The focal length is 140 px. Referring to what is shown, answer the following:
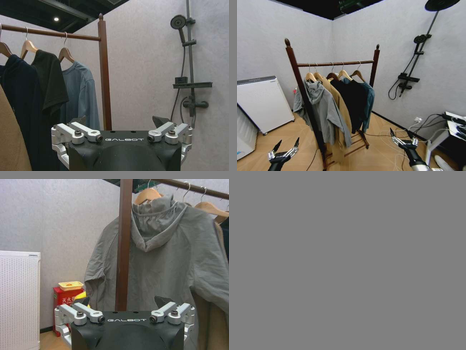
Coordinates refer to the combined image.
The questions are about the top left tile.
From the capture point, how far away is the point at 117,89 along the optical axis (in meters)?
1.81

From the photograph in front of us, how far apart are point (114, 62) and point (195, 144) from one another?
1.26 m

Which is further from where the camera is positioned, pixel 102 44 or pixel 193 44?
pixel 193 44

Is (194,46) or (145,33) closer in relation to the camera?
(194,46)

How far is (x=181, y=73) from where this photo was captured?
1.26 meters

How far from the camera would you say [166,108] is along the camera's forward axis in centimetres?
137.7

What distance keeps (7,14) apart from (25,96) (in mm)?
5459

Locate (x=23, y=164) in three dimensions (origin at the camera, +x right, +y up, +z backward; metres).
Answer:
(-0.288, -0.255, -0.449)

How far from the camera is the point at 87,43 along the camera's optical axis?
2.27 meters

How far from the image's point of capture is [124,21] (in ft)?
5.71

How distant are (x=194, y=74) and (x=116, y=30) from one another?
1.10 meters

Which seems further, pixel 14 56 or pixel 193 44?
pixel 193 44

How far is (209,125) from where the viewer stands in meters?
1.13

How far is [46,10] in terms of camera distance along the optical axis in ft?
15.49

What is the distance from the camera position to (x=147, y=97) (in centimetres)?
152.1

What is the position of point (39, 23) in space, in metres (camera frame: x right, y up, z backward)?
(-2.749, 2.389, -5.241)

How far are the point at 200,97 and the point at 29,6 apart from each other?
20.016 feet
